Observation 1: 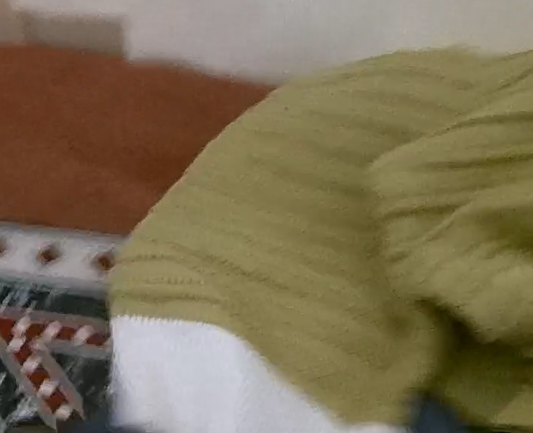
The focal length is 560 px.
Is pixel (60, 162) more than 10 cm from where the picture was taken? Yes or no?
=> yes
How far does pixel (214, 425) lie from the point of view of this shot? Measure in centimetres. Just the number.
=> 12.9
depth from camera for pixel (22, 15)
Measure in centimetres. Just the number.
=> 27.7
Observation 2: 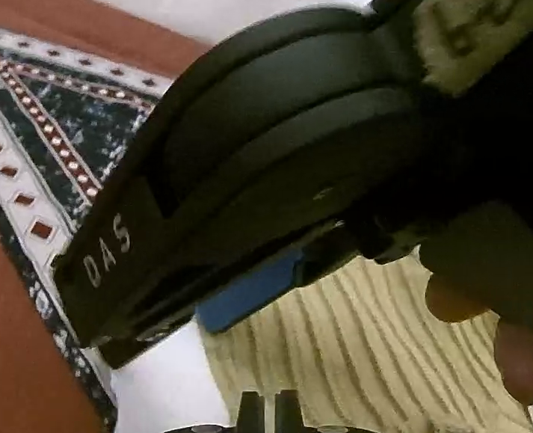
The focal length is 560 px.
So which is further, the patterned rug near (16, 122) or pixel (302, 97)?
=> patterned rug near (16, 122)
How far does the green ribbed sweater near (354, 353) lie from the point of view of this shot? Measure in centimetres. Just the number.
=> 22.6
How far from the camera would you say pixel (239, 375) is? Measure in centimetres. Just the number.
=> 19.8
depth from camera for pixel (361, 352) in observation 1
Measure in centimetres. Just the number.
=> 13.8
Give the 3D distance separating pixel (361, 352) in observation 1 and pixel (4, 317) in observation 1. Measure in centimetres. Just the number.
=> 11.0
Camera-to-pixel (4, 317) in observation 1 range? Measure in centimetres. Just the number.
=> 16.1
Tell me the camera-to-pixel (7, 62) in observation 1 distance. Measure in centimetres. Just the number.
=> 26.5
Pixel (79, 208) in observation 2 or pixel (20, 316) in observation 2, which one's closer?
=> pixel (20, 316) in observation 2
